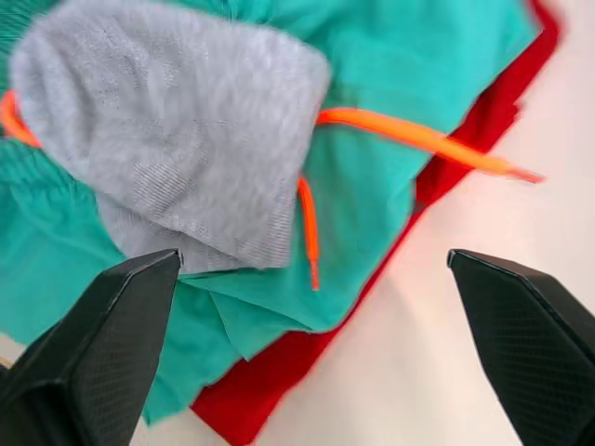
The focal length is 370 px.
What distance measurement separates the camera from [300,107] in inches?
4.30

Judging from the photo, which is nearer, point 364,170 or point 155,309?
point 155,309

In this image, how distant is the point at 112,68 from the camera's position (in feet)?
0.377

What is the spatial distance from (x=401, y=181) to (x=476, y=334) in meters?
0.050

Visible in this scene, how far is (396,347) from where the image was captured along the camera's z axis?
16.4 centimetres

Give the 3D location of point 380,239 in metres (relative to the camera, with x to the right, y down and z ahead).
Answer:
(0.028, 0.006, 0.122)

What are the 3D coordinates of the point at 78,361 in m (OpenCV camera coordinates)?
(-0.034, 0.022, 0.056)

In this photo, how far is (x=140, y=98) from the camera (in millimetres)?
115

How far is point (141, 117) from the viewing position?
4.56 inches

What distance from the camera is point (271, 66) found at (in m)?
0.110

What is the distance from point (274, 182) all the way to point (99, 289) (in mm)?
56

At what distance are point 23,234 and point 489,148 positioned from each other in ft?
0.672

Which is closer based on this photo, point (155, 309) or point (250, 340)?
point (155, 309)

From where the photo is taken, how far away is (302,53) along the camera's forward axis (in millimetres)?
111

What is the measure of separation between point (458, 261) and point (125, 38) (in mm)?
121

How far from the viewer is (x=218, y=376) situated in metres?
0.143

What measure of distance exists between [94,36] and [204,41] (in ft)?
0.114

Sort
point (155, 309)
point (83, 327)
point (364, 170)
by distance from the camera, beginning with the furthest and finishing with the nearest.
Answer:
point (364, 170) → point (155, 309) → point (83, 327)

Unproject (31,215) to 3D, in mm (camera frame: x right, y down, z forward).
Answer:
(-105, -2, 144)

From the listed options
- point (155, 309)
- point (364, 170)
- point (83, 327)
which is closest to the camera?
point (83, 327)

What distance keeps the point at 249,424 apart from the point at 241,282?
0.072 metres

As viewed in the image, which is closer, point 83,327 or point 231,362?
point 83,327

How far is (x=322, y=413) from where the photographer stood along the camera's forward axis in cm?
16.6
